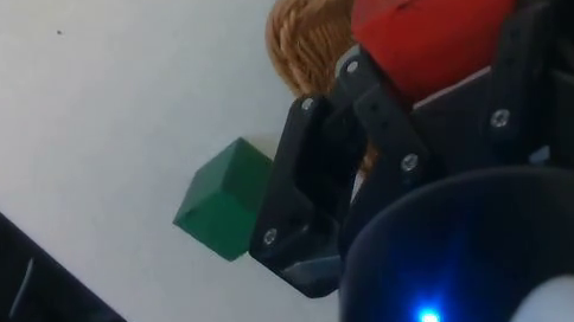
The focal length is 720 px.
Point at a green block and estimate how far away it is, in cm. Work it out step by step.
Position in the image: (217, 213)
Endpoints: (205, 244), (253, 148)
Size in pixels = sqrt((253 - 205)**2 + (244 - 148)**2) = 107 px
Physical size ~ 6.8 cm
Distance = focal length * physical size / size in pixels = 720 * 6.8 / 107 = 45.8 cm
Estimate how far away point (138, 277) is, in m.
0.575
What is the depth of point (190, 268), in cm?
56.0
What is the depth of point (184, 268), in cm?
56.1
